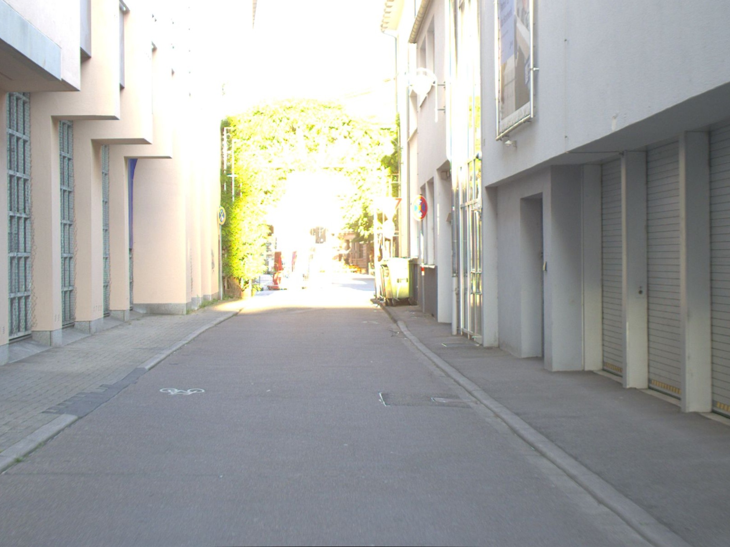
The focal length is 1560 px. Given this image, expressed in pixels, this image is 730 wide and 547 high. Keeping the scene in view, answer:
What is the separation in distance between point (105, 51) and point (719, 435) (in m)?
14.4

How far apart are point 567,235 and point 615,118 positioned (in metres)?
4.73

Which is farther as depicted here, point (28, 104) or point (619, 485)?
point (28, 104)

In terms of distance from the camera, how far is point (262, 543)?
8365mm

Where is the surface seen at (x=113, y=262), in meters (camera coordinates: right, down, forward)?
(-4.80, -0.21, 29.75)

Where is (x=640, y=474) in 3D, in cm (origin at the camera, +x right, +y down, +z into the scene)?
(191, 139, 1089)

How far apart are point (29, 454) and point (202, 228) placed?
27.4m

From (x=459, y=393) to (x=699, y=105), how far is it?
643 cm

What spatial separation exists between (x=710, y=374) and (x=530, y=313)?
879cm

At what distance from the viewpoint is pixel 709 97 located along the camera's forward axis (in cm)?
1151

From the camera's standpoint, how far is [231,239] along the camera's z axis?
50.8 metres

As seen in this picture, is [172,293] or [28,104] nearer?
[28,104]

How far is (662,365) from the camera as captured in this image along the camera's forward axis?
17.1 meters

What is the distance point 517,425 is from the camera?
14722 mm

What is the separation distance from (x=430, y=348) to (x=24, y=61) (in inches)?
416

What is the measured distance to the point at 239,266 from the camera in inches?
2111

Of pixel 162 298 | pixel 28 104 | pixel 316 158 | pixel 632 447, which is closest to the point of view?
pixel 632 447

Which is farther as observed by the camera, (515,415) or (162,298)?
(162,298)

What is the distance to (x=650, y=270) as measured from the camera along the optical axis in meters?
17.1

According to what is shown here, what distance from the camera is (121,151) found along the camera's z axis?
33.9 metres

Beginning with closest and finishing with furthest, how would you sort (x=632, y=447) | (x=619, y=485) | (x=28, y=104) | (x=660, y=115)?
(x=619, y=485), (x=632, y=447), (x=660, y=115), (x=28, y=104)

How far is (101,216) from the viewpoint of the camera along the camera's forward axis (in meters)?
29.0

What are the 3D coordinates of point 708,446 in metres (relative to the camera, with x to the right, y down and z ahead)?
(2.66, 1.33, 12.17)
